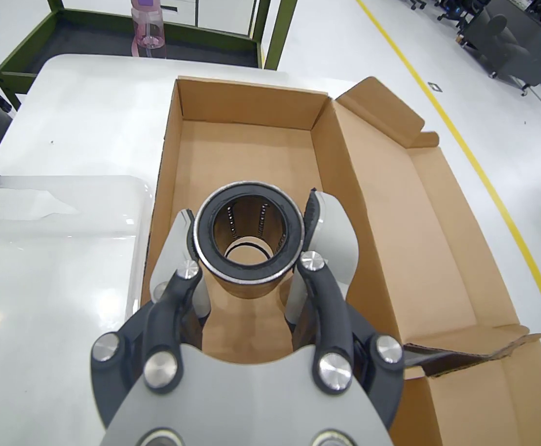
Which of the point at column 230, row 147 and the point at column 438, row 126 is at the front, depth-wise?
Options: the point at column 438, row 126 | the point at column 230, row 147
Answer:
the point at column 230, row 147
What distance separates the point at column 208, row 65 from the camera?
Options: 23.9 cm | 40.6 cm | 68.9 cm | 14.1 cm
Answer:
40.6 cm
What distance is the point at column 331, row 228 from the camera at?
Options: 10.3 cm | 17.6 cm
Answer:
10.3 cm
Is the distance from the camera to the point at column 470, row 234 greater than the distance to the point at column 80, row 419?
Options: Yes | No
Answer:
Yes
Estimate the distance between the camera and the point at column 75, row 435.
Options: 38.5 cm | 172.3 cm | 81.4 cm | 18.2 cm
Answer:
18.2 cm
